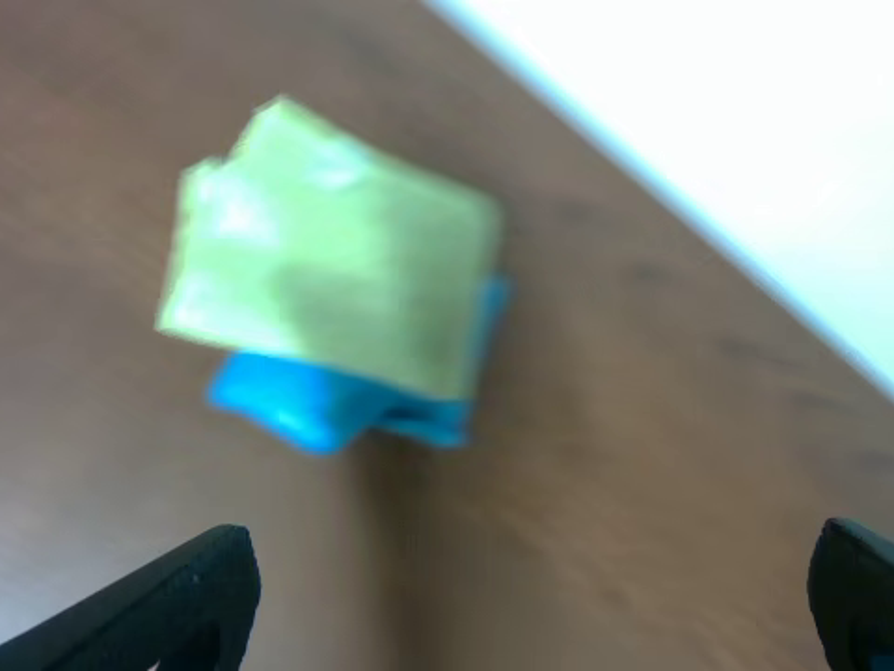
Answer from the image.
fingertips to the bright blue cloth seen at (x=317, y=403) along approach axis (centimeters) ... 20.5
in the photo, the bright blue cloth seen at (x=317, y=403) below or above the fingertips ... above
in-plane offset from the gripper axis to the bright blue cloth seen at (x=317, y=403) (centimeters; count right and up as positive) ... -11.0, -10.3
